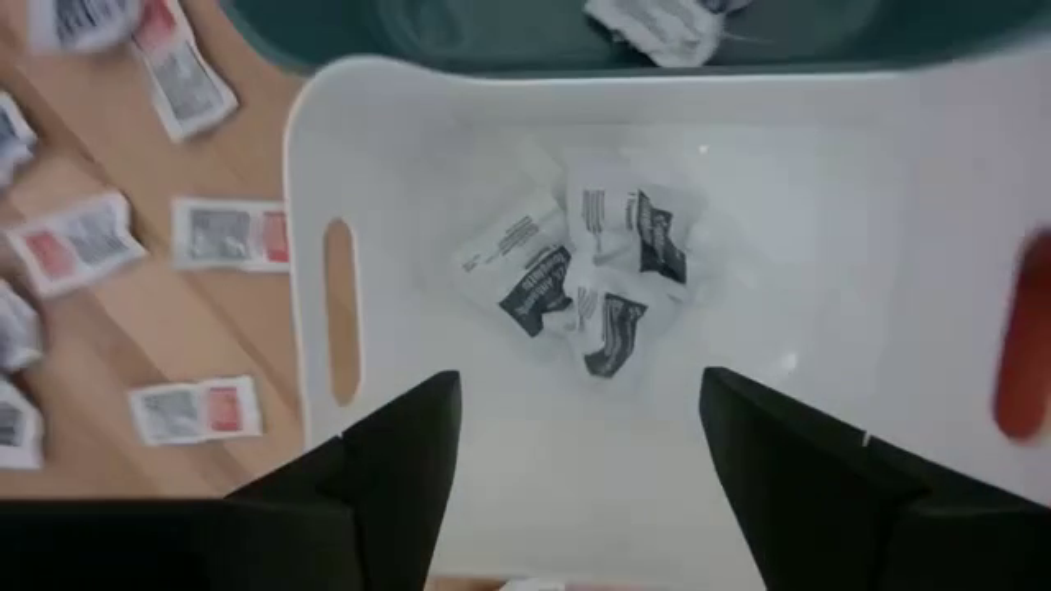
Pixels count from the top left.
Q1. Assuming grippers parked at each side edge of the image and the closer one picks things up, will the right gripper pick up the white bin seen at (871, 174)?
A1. yes

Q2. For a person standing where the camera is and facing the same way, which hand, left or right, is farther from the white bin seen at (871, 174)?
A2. left

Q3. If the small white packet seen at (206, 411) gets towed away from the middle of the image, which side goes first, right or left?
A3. left

